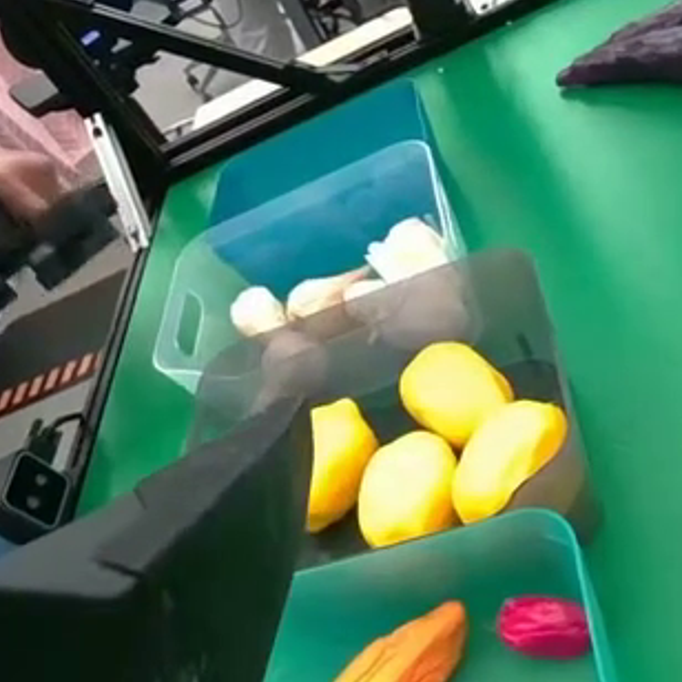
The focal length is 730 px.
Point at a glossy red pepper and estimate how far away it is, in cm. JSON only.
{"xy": [545, 629], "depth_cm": 29.2}
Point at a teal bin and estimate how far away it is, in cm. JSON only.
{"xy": [505, 559], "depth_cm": 30.7}
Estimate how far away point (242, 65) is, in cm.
78.5
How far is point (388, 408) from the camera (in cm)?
45.4
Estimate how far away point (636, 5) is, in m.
0.701
